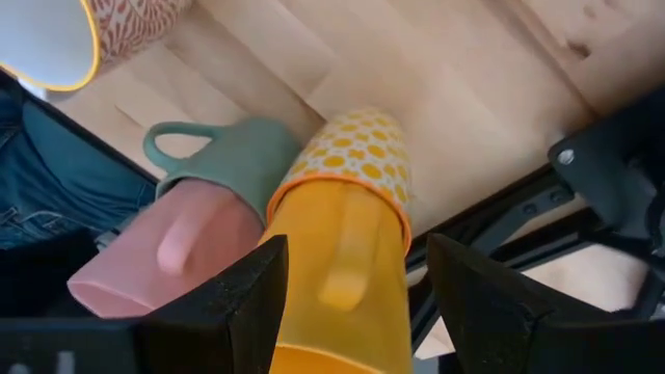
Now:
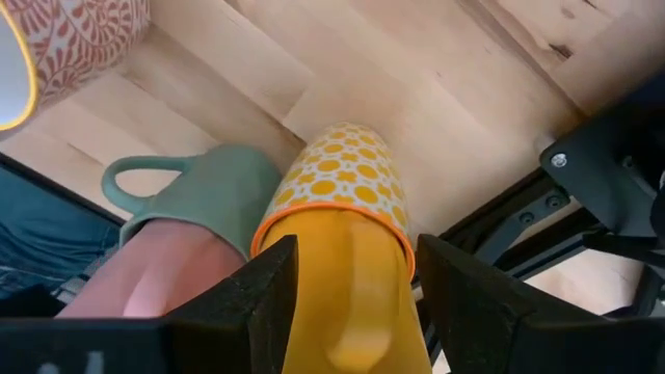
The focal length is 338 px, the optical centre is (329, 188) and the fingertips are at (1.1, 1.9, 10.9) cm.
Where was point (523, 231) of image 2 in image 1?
[525, 222]
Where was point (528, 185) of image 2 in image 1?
[534, 179]
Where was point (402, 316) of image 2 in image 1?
[381, 265]
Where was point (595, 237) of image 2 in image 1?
[597, 234]
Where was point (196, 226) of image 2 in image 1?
[221, 187]
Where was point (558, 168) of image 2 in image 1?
[564, 165]
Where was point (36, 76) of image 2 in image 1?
[99, 46]
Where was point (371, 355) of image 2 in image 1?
[353, 297]
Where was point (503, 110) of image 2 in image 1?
[516, 104]
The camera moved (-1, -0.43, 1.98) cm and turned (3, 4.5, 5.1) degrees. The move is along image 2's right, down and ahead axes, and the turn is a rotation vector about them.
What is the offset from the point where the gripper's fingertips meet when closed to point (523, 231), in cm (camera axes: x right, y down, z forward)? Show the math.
Match in image 1: (525, 222)
Lens distortion: small
With the camera's turn undone = (525, 222) rotated by (-3, -4.5, -5.1) degrees = (495, 222)
Disparity in x = 495 - 523 = -28 px
Pixels from centre = 495 - 329 = 166 px
Depth = (focal length × move right - pixels from centre × move ahead) / disparity = (338 × (-1) - 166 × 1.98) / (-28) = (-338 - 328.68) / (-28) = -666.68 / (-28) = 23.8 cm
Right of the camera = (x - centre x) × depth / focal length = (523 - 329) × 23.8 / 338 = 13.7 cm
Down from the camera = (y - centre y) × depth / focal length = (231 - 188) × 23.8 / 338 = 3.0 cm
From the fingertips = (right, down, depth) - fingertips = (13.7, 3.0, 23.8) - (1.1, 1.9, 10.9) = (12.6, 1.1, 12.9) cm
Would closing now pinch that exact spot? no
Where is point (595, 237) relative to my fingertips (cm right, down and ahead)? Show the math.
Match in image 1: (597, 234)
Lens distortion: small
With the camera's turn undone = (597, 234) rotated by (-3, -4.5, -5.1) degrees = (561, 227)
Disparity in x = 561 - 595 = -34 px
Pixels from centre = 561 - 329 = 232 px
Depth = (focal length × move right - pixels from centre × move ahead) / disparity = (338 × (-1) - 232 × 1.98) / (-34) = (-338 - 459.36) / (-34) = -797.36 / (-34) = 23.5 cm
Right of the camera ≈ 18.8 cm
Down from the camera ≈ 3.4 cm
From the fingertips = (right, down, depth) - fingertips = (18.8, 3.4, 23.5) - (1.1, 1.9, 10.9) = (17.7, 1.5, 12.6) cm
Would closing now pinch that exact spot? no
